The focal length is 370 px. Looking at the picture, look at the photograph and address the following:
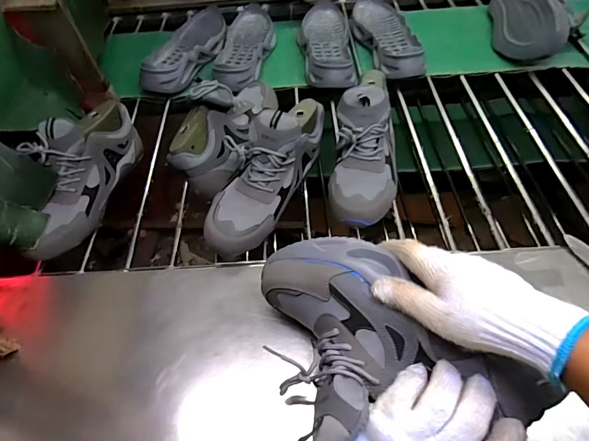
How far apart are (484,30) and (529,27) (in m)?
0.13

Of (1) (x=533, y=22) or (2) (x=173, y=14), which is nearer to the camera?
(1) (x=533, y=22)

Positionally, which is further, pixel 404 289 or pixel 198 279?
pixel 198 279

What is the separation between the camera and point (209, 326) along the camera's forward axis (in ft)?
1.51

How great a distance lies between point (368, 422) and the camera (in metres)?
0.30

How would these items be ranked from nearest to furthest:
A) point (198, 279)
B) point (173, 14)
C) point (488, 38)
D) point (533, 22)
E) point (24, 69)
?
point (198, 279) → point (24, 69) → point (533, 22) → point (488, 38) → point (173, 14)

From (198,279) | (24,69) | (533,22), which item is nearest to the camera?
(198,279)

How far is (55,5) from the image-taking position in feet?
1.90

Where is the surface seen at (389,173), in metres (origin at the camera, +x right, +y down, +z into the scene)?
(0.147, -0.074, 0.580)

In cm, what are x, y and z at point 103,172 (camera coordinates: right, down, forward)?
(-31.5, -8.0, 58.2)

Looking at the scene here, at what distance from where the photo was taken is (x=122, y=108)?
62.3 cm

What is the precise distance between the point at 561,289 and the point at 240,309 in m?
0.41

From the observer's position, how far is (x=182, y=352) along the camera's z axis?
1.454ft

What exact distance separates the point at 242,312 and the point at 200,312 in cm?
5.6

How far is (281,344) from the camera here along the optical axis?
0.45 metres

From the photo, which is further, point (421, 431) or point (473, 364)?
point (473, 364)

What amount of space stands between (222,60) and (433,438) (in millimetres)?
797

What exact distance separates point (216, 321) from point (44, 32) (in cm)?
58.4

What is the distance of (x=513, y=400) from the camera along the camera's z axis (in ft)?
1.08

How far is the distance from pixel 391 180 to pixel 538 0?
550 mm

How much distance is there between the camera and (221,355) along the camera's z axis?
0.44m

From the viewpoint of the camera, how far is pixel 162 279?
0.50m

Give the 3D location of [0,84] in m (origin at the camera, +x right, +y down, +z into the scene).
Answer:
(-0.455, -0.210, 0.535)
